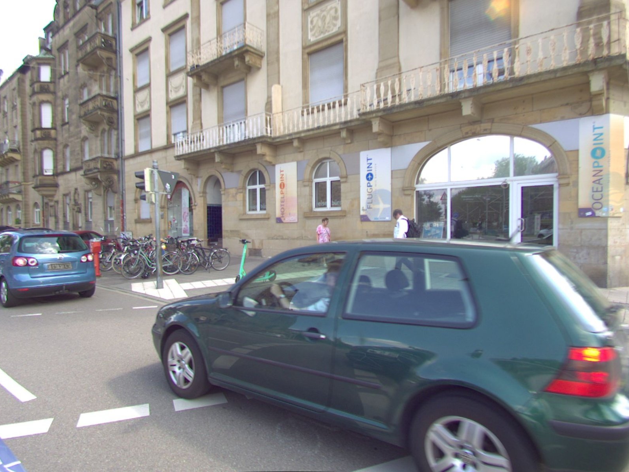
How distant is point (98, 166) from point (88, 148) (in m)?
5.22

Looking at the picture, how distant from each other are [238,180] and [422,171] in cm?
809

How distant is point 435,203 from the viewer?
1632 cm

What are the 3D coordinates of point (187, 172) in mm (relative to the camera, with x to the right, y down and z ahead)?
(-6218, -2992, 18807)

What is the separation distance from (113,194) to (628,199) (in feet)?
79.5

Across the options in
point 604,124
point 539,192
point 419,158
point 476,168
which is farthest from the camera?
point 419,158

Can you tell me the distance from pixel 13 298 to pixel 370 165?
9890mm

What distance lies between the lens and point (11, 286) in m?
7.19

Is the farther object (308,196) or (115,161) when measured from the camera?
(115,161)

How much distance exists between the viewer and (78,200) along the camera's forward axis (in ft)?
92.6

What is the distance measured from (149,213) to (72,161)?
11.7 meters

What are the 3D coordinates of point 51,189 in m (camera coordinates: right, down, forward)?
(-20.91, -3.56, 29.94)

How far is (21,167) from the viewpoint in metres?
34.8

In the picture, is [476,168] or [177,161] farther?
[177,161]

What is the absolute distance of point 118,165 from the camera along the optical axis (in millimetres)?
23436

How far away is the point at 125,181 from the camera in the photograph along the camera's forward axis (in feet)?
75.1

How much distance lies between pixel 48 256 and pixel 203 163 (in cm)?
1134

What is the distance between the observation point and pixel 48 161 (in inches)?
1185

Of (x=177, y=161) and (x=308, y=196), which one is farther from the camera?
(x=177, y=161)

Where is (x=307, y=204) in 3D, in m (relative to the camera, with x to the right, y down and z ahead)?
(-0.29, -1.12, 14.31)

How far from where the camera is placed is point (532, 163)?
33.1 feet

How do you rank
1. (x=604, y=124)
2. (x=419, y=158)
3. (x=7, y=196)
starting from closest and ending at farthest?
1. (x=604, y=124)
2. (x=419, y=158)
3. (x=7, y=196)

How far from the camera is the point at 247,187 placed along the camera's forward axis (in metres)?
16.6
